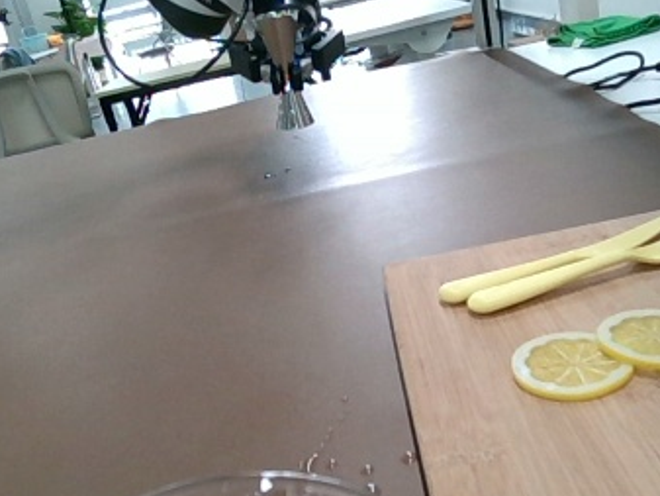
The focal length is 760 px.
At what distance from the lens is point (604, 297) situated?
0.429 m

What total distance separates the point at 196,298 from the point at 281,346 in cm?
13.8

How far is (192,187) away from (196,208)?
0.107m

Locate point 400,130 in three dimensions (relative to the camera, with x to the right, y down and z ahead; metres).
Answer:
(0.094, -0.155, 1.020)

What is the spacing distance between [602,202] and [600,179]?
0.064 m

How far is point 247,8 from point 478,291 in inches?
23.00

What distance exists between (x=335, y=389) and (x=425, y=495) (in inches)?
4.39

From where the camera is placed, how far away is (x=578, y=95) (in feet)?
3.257

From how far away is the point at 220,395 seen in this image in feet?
1.494

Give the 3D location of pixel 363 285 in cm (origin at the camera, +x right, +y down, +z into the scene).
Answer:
(2.5, 2.8, 56.4)

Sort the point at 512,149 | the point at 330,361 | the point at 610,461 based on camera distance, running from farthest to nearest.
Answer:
the point at 512,149 → the point at 330,361 → the point at 610,461

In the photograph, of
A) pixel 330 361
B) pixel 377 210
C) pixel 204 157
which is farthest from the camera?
pixel 204 157

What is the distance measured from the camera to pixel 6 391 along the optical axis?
0.523 m

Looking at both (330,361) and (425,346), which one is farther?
(330,361)

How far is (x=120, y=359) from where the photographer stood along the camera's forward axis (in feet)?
1.746

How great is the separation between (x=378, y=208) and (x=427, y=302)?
266 millimetres

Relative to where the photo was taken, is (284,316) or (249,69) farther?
(249,69)

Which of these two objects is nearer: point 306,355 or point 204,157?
point 306,355

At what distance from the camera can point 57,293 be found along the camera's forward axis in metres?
0.702

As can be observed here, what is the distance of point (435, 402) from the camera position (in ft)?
1.192

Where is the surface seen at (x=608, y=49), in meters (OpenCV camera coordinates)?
(0.459, -0.325, 1.268)

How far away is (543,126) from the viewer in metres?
0.882

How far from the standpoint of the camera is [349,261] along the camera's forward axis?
61.4 centimetres
